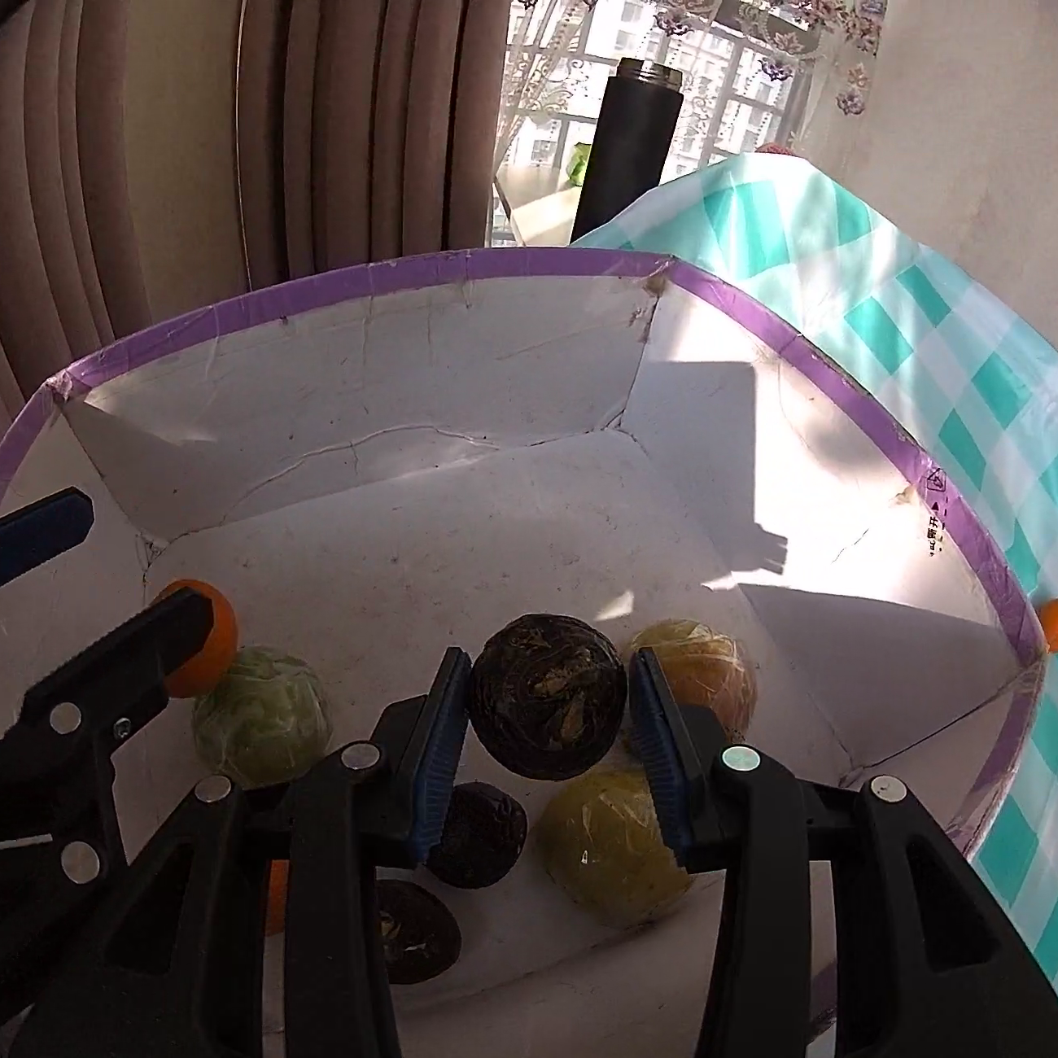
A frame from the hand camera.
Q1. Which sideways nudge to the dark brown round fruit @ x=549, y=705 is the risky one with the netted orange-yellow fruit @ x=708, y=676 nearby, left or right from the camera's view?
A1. Right.

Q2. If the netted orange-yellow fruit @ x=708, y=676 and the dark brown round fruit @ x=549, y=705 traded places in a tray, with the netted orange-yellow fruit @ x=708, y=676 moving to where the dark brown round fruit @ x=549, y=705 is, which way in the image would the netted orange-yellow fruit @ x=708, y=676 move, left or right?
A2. Left.

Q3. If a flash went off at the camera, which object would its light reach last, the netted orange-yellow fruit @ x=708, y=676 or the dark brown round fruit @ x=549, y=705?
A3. The netted orange-yellow fruit.

